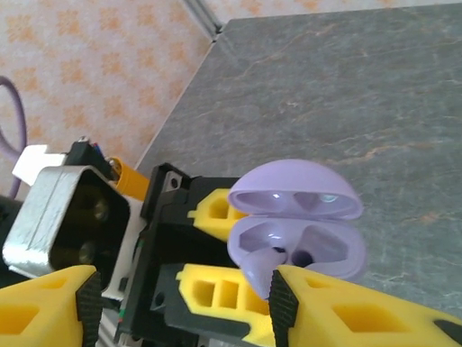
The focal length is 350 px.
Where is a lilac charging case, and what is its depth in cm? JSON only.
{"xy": [299, 205], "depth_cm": 13.3}
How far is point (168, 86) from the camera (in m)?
0.90
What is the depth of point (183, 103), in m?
0.81
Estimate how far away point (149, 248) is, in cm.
17.3
